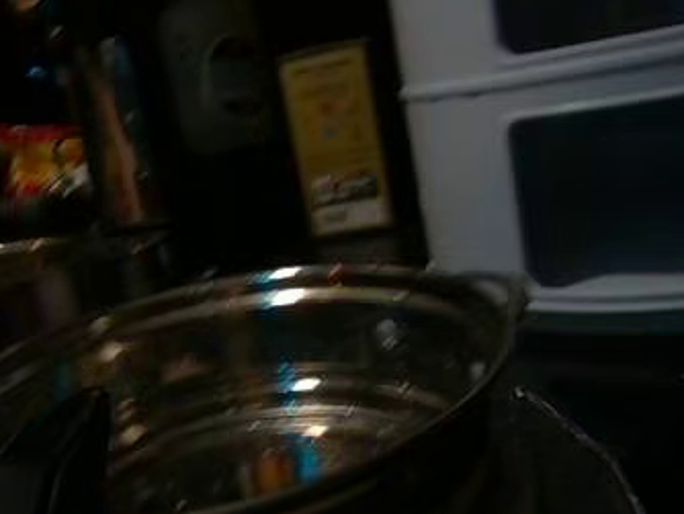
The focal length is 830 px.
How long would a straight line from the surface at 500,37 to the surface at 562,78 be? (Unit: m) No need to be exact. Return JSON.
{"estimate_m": 0.03}
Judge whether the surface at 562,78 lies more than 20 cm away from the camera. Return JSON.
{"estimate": true}
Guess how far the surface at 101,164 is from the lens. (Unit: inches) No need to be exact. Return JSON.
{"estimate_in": 24}
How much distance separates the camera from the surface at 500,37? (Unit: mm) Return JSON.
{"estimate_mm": 351}
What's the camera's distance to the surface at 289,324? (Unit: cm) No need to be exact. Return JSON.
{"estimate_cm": 29}
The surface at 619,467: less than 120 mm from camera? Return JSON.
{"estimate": true}
